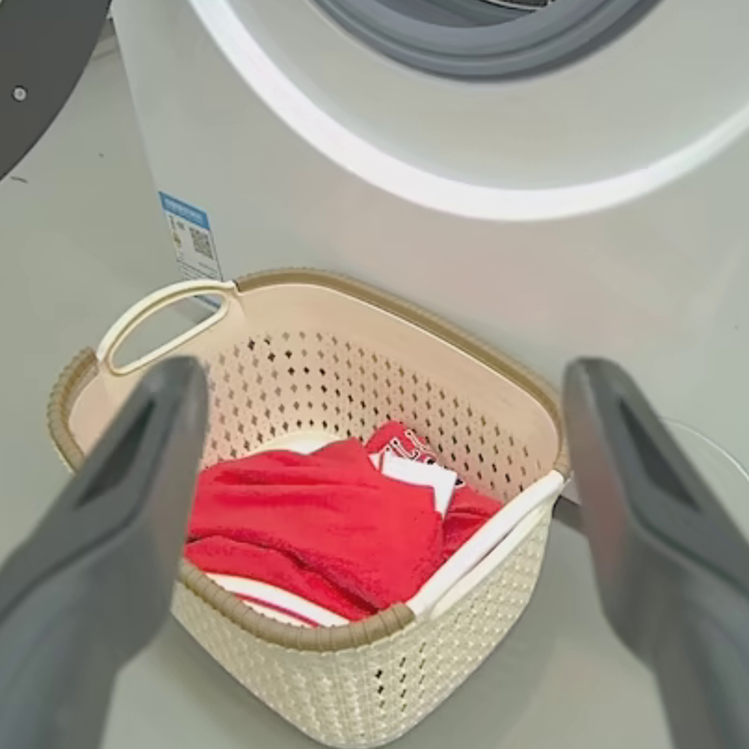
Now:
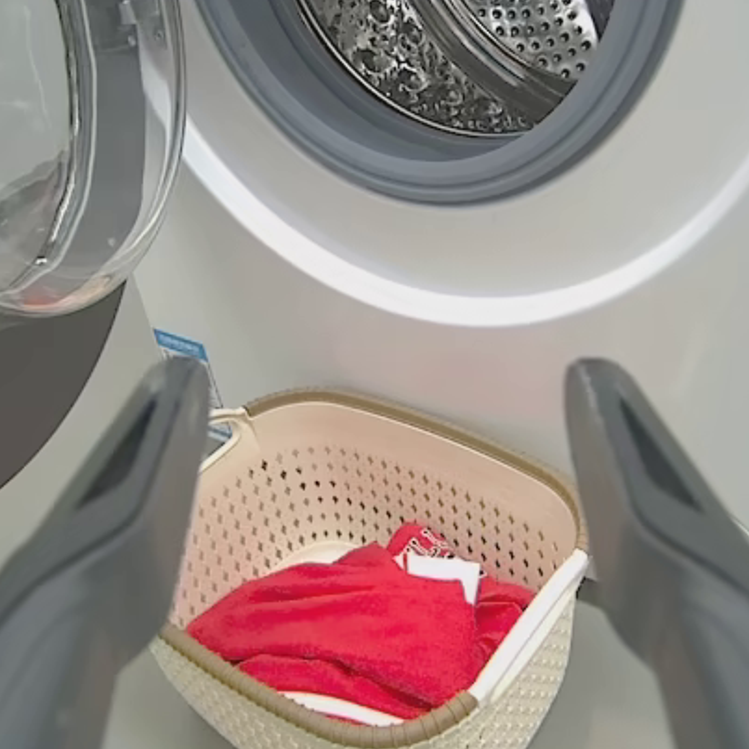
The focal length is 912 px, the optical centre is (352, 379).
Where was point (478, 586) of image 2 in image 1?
[452, 496]
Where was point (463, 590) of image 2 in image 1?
[435, 497]
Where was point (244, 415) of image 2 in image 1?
[233, 289]
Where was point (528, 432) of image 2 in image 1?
[524, 340]
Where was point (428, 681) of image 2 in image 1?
[379, 585]
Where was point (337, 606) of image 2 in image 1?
[302, 498]
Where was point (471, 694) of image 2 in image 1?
[409, 606]
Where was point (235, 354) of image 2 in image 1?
[235, 224]
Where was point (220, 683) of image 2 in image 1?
hidden
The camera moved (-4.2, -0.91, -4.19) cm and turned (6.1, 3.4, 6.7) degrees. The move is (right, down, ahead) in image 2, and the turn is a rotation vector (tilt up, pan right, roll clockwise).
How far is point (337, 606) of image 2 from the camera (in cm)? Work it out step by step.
Same point in image 1: (302, 498)
Lens distortion: small
Without the rotation = (302, 498) rotated by (-6.1, -3.4, -6.7) degrees = (266, 608)
Shift in x = 266 - 337 = -71 px
Pixels from centre = 266 - 352 = -86 px
Depth = (focal length * move right - pixels from centre * move ahead) / shift = (912 * (-4.2) - (-86) * (-4.19)) / (-71) = (-3830.4 - 360.34) / (-71) = -4190.74 / (-71) = 59.0 cm
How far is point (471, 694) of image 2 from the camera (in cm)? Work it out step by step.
Same point in image 1: (409, 606)
Lens distortion: small
Without the rotation = (409, 606) rotated by (-6.1, -3.4, -6.7) degrees = (388, 706)
Shift in x = 388 - 471 = -83 px
Pixels from centre = 388 - 352 = 36 px
Depth = (focal length * move right - pixels from centre * move ahead) / shift = (912 * (-4.2) - 36 * (-4.19)) / (-83) = (-3830.4 - (-150.84)) / (-83) = -3679.56 / (-83) = 44.3 cm
